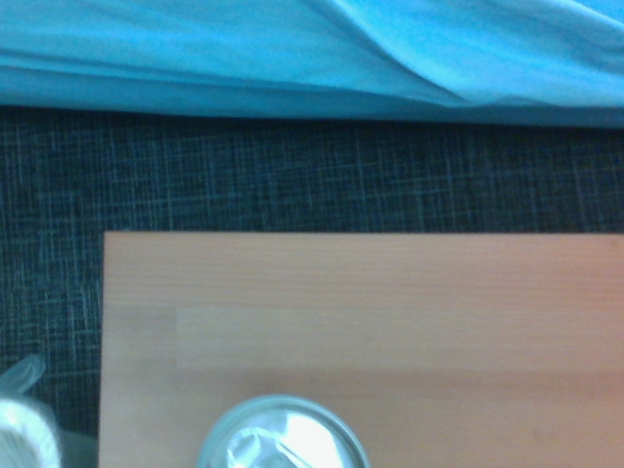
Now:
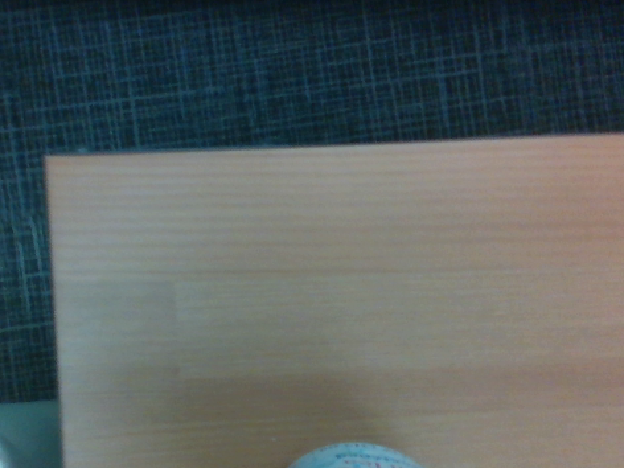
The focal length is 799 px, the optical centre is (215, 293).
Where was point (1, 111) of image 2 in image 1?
[67, 206]
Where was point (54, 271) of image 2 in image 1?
[103, 298]
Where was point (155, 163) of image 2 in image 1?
[168, 236]
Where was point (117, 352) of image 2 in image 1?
[137, 349]
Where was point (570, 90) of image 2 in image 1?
[526, 209]
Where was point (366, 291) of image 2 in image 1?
[293, 321]
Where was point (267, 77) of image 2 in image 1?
[278, 187]
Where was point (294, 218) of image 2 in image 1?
[250, 274]
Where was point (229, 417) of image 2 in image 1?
[204, 394]
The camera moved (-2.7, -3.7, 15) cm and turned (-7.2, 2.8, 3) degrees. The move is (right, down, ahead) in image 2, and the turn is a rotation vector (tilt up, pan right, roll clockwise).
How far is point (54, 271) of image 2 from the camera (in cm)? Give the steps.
In image 1: (103, 298)
Lens distortion: small
Without the rotation = (103, 298) rotated by (7.2, -2.8, -3) degrees = (60, 204)
Shift in y = 204 − 271 = -67 px
Pixels from centre = 204 − 293 = -89 px
Depth = (focal length × move down − pixels from centre × move ahead) / shift = (799 × (-3.7) − (-89) × 15) / (-67) = (-2956.3 − (-1335)) / (-67) = -1621.3 / (-67) = 24.2 cm
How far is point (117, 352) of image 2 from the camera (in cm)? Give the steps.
In image 1: (137, 349)
Lens distortion: small
Without the rotation = (137, 349) rotated by (7.2, -2.8, -3) degrees = (98, 254)
Shift in y = 254 − 352 = -98 px
Pixels from centre = 254 − 293 = -39 px
Depth = (focal length × move down − pixels from centre × move ahead) / shift = (799 × (-3.7) − (-39) × 15) / (-98) = (-2956.3 − (-585)) / (-98) = -2371.3 / (-98) = 24.2 cm
